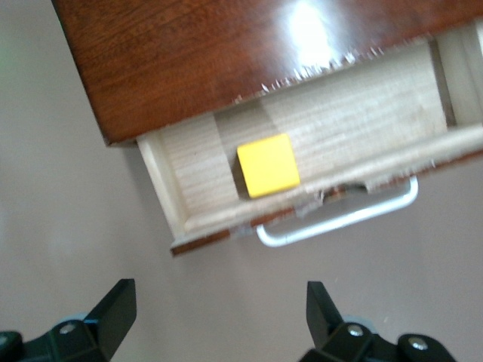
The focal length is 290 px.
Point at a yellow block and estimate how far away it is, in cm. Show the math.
Pixel: (267, 158)
Edge pixels: (261, 140), (275, 191)
Size in the image = √((275 - 261)² + (191 - 140)²) = 53 px
Real size ≈ 4.9 cm
Distance from the camera = focal length · real size / size in the image = 290 · 4.9 / 53 = 26.8 cm
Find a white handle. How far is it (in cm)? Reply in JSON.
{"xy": [393, 204], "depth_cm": 29.0}
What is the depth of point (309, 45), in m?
0.219
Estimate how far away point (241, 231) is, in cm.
25.7
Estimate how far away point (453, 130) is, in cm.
29.3
